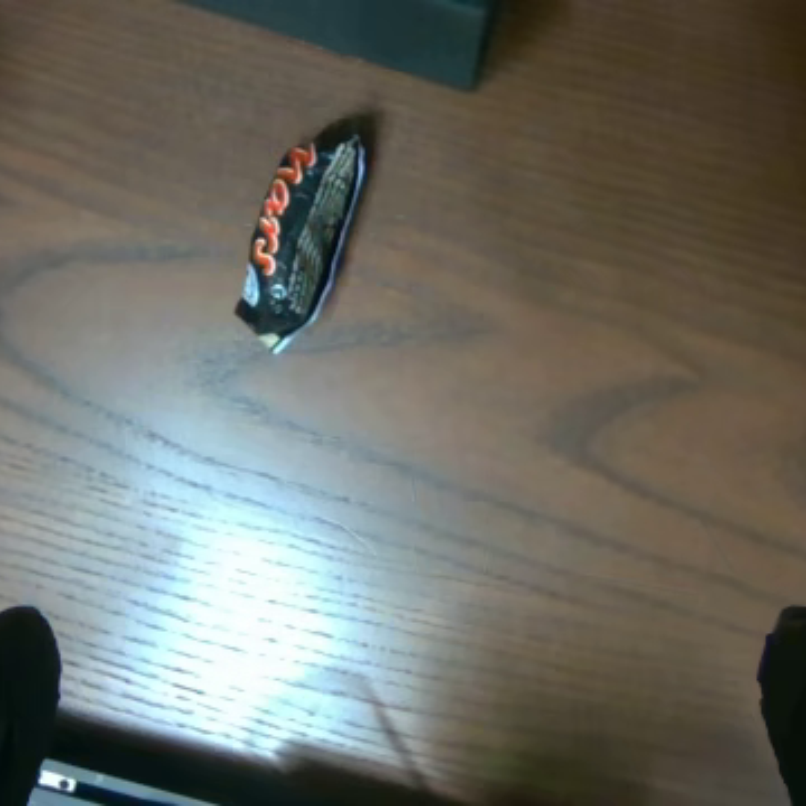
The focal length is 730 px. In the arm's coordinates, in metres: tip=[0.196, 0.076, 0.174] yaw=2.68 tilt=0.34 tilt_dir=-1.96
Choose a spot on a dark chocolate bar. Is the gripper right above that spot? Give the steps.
Dark chocolate bar: pixel (310, 204)
Spot straight below the gripper: (419, 447)
Error right in the image ~ -0.038 m
Error up in the image ~ 0.087 m
Image right, in the arm's axes = (cos(yaw), sin(yaw)) = (cos(2.68), sin(2.68)) = (-0.895, 0.445)
Image up, in the arm's axes = (-sin(yaw), cos(yaw)) = (-0.445, -0.895)
Move = error right * image right + error up * image up = -0.038 * (-0.895, 0.445) + 0.087 * (-0.445, -0.895) = (-0.005, -0.095) m
New position = tip + move = (0.196, 0.076) + (-0.005, -0.095) = (0.191, -0.019) m
Distance to move = sqrt((-0.005)**2 + (-0.095)**2) = 0.095 m
Lined up (within 0.02 m)? 0.095 >= 0.02, so no
